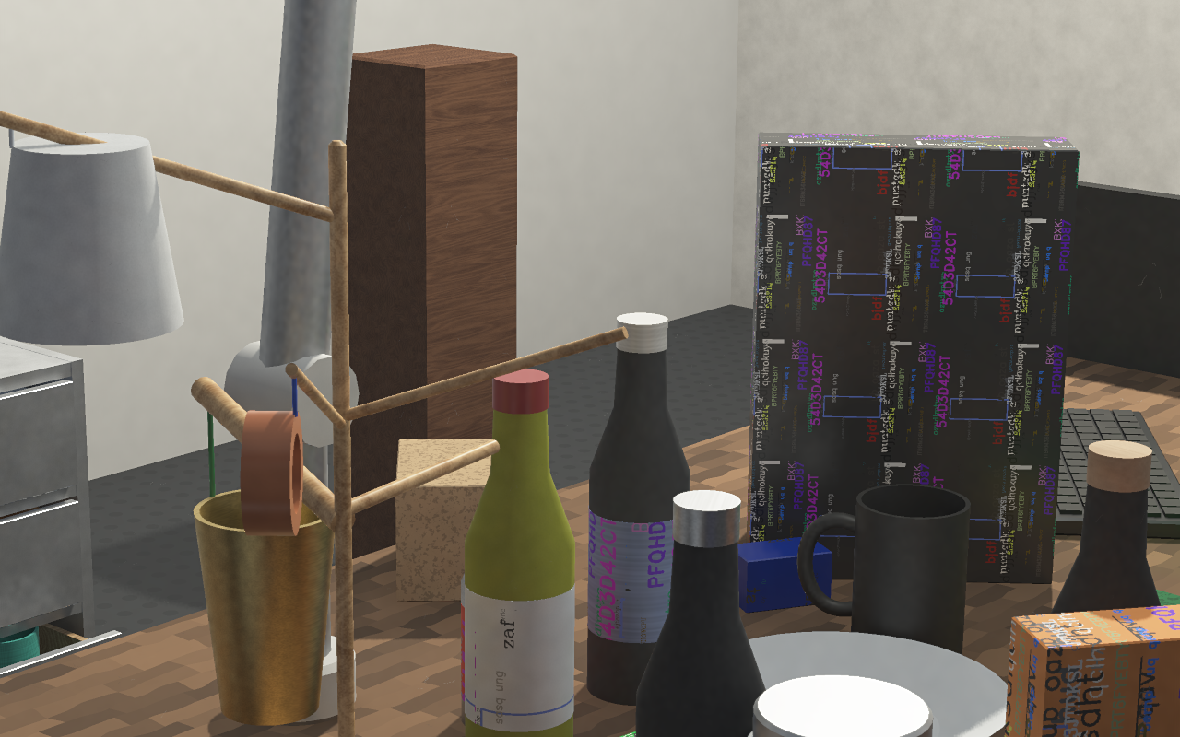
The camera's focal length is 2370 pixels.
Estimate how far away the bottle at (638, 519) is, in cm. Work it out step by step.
True span ~ 23.6 cm
Endpoints: (635, 705), (642, 313)
Span in the image = sqrt((642 - 635)**2 + (705 - 313)**2) = 392 px
Distance from the camera = focal length * true span / span in the image = 2370 * 23.6 / 392 = 142.7 cm
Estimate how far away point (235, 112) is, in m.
4.374
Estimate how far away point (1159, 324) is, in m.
2.179
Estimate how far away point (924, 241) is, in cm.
157.5
